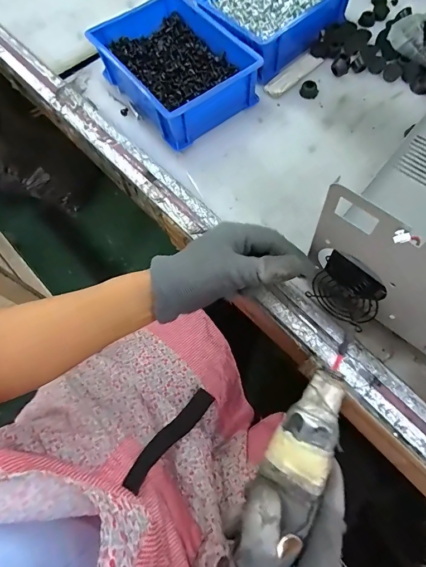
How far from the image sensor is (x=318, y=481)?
24.5 cm

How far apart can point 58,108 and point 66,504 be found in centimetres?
48.2

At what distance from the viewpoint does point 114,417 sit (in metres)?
0.454

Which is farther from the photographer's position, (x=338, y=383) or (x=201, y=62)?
(x=201, y=62)

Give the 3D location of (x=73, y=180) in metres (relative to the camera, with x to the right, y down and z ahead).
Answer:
(-0.511, -0.384, 1.366)

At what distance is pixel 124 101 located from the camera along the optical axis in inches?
19.96

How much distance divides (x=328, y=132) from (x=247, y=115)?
111 mm

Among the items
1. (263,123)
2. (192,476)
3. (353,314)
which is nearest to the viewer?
(353,314)

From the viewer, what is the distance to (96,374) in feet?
1.575

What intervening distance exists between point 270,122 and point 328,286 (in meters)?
0.254

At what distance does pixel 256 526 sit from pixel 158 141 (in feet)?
1.395

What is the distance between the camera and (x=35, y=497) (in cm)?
20.3

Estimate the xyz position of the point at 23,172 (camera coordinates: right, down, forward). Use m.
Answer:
(-0.671, -0.399, 1.323)

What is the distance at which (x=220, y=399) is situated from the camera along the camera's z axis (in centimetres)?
51.2

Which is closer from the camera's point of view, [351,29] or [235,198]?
[235,198]

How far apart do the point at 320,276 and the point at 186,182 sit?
0.203 m

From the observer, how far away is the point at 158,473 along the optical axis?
0.424m

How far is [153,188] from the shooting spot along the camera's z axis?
446 mm

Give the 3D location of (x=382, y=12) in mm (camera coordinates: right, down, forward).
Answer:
(259, -414, 520)

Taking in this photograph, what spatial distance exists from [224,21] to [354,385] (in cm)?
48.1

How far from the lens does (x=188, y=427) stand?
44.0 centimetres

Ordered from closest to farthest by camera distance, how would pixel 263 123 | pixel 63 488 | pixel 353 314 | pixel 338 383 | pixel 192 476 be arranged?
pixel 63 488
pixel 338 383
pixel 353 314
pixel 192 476
pixel 263 123

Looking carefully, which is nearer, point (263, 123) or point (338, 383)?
point (338, 383)
